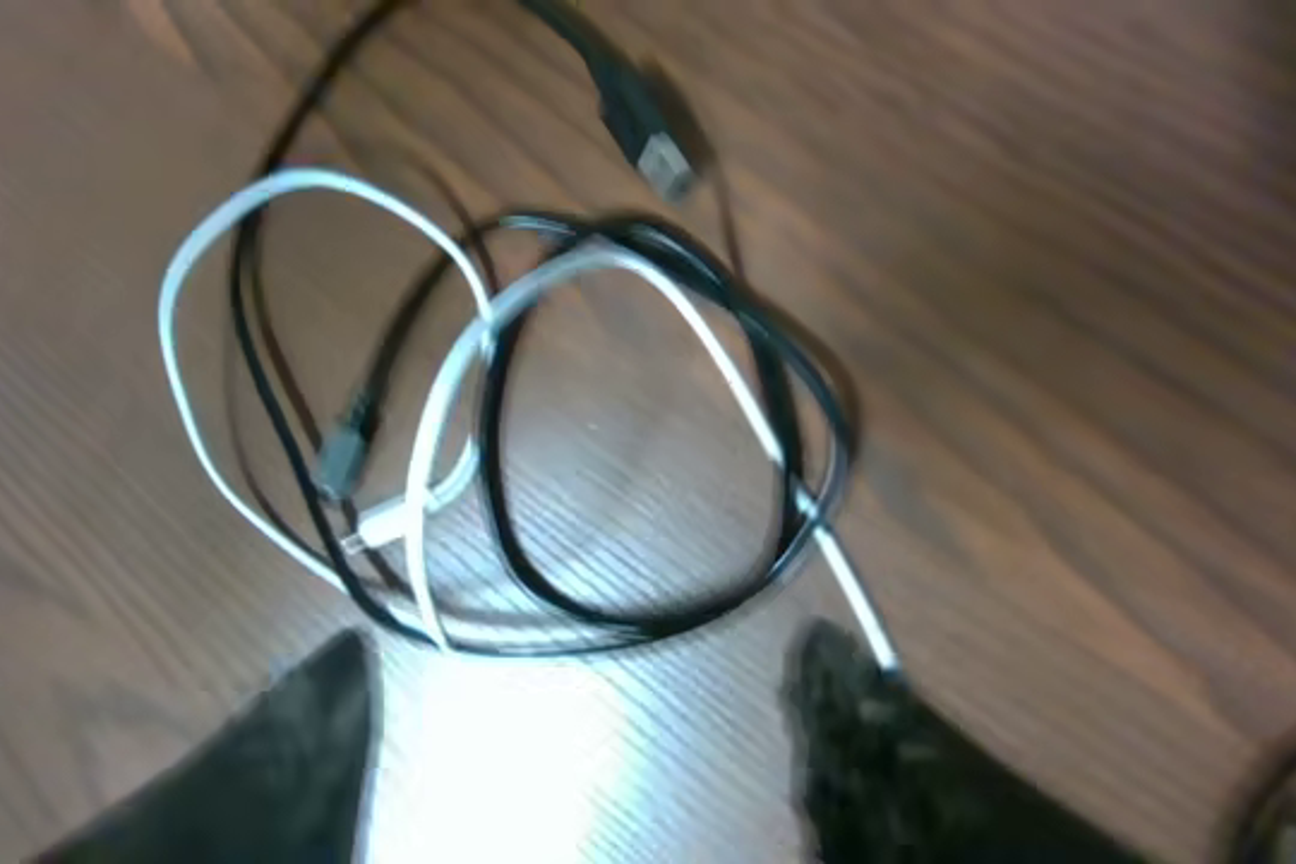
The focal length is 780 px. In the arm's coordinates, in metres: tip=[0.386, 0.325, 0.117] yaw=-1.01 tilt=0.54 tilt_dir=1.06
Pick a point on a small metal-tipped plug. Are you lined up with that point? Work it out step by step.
Small metal-tipped plug: at (661, 159)
Going straight down, the gripper lands at: (695, 575)
Error right in the picture ~ -0.006 m
Error up in the picture ~ 0.107 m
Picture right, in the arm's axes = (cos(yaw), sin(yaw)) = (cos(-1.01), sin(-1.01)) = (0.532, -0.847)
Picture up, in the arm's axes = (-sin(yaw), cos(yaw)) = (0.847, 0.532)
Move = error right * picture right + error up * picture up = -0.006 * (0.532, -0.847) + 0.107 * (0.847, 0.532) = (0.087, 0.062) m
New position = tip + move = (0.386, 0.325) + (0.087, 0.062) = (0.473, 0.387) m
Distance to move = sqrt(0.087**2 + 0.062**2) = 0.107 m
Lined up (within 0.02 m)? 0.107 >= 0.02, so no
